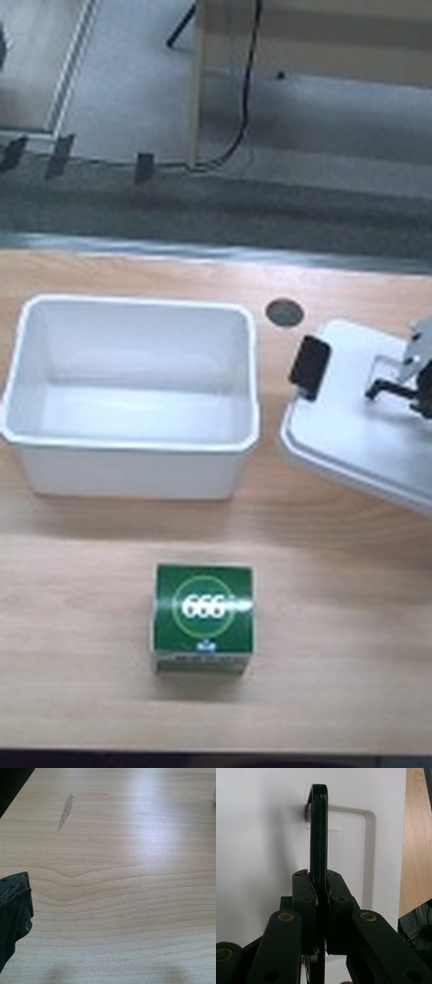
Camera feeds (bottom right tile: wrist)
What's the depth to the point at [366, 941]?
0.062 m.
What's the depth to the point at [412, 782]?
0.348 m.
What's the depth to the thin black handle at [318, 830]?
0.091 m.
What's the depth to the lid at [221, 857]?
0.170 m.
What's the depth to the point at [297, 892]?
0.085 m.
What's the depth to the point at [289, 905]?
0.089 m.
